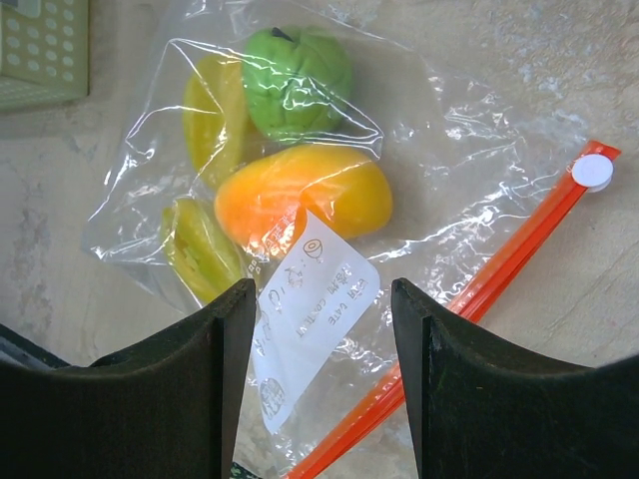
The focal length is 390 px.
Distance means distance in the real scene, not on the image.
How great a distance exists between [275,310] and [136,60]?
0.987ft

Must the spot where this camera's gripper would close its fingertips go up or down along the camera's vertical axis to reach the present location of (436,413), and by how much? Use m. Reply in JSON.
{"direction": "down", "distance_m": 0.023}

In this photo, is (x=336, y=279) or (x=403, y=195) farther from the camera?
(x=403, y=195)

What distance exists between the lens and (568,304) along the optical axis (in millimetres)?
204

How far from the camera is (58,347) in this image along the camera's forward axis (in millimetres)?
478

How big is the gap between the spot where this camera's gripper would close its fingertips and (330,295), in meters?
0.064

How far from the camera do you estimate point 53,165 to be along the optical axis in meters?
0.457

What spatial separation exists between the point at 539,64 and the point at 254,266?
19.0 cm

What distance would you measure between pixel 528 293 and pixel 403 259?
7.3 cm

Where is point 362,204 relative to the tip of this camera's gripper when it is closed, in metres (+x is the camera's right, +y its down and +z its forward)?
(0.021, -0.038, 0.065)

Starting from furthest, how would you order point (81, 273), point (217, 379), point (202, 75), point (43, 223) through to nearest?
point (43, 223), point (81, 273), point (202, 75), point (217, 379)

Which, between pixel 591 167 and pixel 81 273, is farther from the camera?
pixel 81 273

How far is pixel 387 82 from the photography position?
247mm

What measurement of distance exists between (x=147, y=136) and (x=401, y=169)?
25.4cm

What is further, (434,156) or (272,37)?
(434,156)

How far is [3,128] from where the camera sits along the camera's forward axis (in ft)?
1.692

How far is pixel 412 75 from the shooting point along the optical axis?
0.239 m

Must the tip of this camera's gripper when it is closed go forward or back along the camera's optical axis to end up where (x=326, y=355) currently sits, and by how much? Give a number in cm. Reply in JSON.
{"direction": "forward", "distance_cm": 6.6}

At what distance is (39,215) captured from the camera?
1.578 ft

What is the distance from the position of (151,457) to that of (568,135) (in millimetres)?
225

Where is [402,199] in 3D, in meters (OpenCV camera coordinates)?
(0.048, -0.029, 0.246)

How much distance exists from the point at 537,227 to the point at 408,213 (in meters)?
0.078

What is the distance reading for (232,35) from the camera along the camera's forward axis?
0.309m

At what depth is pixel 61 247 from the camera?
45.9cm

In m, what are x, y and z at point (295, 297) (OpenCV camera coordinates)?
(-0.017, 0.029, 0.216)

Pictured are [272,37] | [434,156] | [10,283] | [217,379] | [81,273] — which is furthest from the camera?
[10,283]

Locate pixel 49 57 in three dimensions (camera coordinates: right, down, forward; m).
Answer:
(-0.266, -0.180, 0.372)
